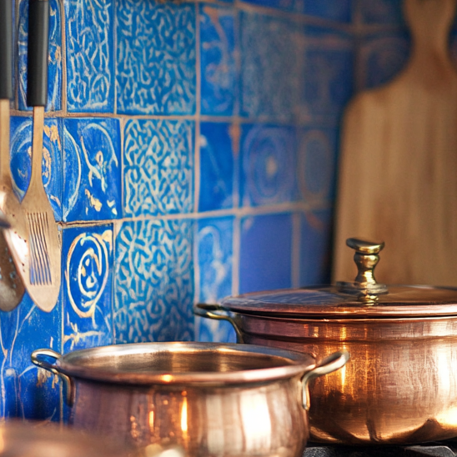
In this image, the depth of the black utensil handle located at [37, 52] is roughly 165 centimeters.
In this image, the depth of the copper pot located at [198, 409] is roughly 148 centimeters.
In this image, the depth of the wooden cutting board located at [429, 166] is roughly 217 centimeters.
In this image, the depth of point [168, 71] is roughly 190 centimeters.
In this image, the depth of the copper pot lid located at [368, 298] is roughly 175 centimeters.
In this image, the depth of point [220, 108] is roughly 199 centimeters.
The distance between the lens and point [244, 124] is 203 centimeters.
The distance from the camera to point [338, 49] is 222 centimeters.
